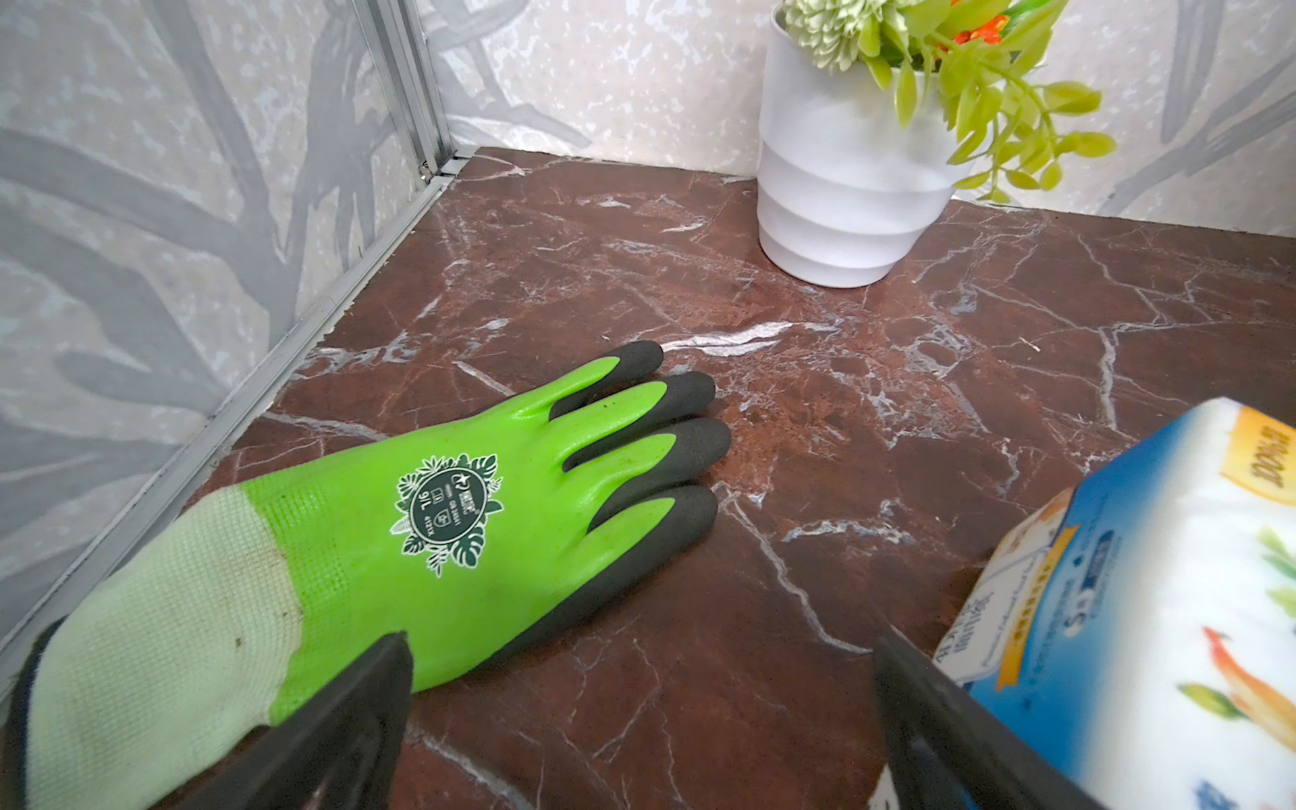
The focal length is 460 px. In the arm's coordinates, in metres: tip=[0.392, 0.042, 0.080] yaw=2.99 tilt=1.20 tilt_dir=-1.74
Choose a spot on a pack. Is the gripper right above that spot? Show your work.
Pack: at (1157, 632)
Going straight down, the gripper lands at: (636, 721)
Offset right in the picture ≈ 0.097 m
Offset up in the picture ≈ 0.002 m
Picture right, in the arm's axes = (cos(yaw), sin(yaw)) = (cos(2.99), sin(2.99)) = (-0.989, 0.151)
Picture up, in the arm's axes = (-sin(yaw), cos(yaw)) = (-0.151, -0.989)
Move = offset right × picture right + offset up × picture up = 0.097 × (-0.989, 0.151) + 0.002 × (-0.151, -0.989) = (-0.096, 0.013) m
Target = tip + move = (0.392, 0.042) + (-0.096, 0.013) = (0.296, 0.055) m
Length of the move = √((-0.096)² + 0.013²) = 0.097 m
Lined up (within 0.02 m)? 0.097 ≥ 0.02, so no
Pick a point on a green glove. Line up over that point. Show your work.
Green glove: at (449, 519)
Going straight down, the gripper lands at: (636, 721)
Offset right in the picture ≈ -0.070 m
Offset up in the picture ≈ 0.056 m
Picture right, in the arm's axes = (cos(yaw), sin(yaw)) = (cos(2.99), sin(2.99)) = (-0.989, 0.151)
Picture up, in the arm's axes = (-sin(yaw), cos(yaw)) = (-0.151, -0.989)
Move = offset right × picture right + offset up × picture up = -0.070 × (-0.989, 0.151) + 0.056 × (-0.151, -0.989) = (0.061, -0.066) m
Target = tip + move = (0.392, 0.042) + (0.061, -0.066) = (0.453, -0.024) m
Length of the move = √(0.061² + (-0.066)²) = 0.090 m
Lined up before moving (within 0.02 m)? 0.090 ≥ 0.02, so no
